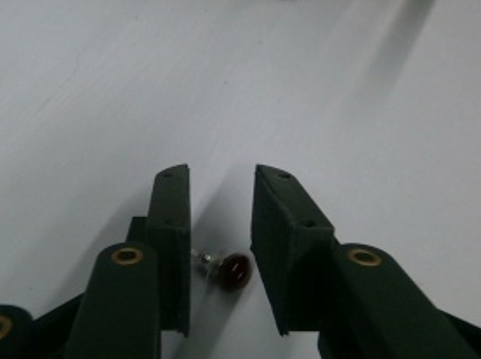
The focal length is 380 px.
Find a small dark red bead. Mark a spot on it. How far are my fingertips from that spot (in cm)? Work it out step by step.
Where the fingertips would meet: at (223, 195), depth ≈ 11.2 cm
Small dark red bead: at (237, 267), depth ≈ 11.1 cm
Forward = object depth − fingertip depth = 11.1 − 11.2 = -0.1 cm
Right of the fingertips ≈ 0.4 cm
Down from the fingertips ≈ 2.1 cm
Straight-line distance = √(forward² + right² + down²) = √((-0.1)² + 0.4² + 2.1²) = 2.1 cm
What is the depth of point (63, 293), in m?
0.106
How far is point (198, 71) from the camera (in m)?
0.145
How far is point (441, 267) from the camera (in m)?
0.113
